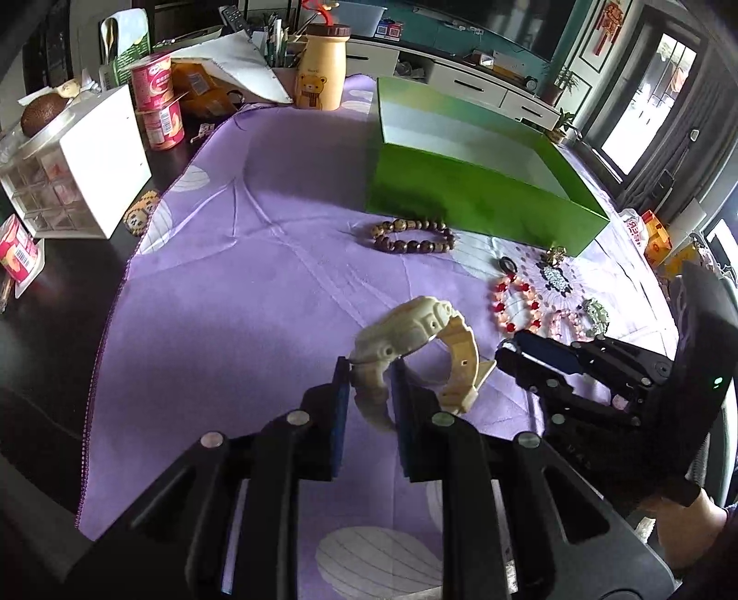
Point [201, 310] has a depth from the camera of one hundred sixty-eight millimetres.
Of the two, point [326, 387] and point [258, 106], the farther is point [258, 106].
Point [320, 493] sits one hundred twenty-seven millimetres from the camera.
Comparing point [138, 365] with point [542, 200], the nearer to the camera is point [138, 365].
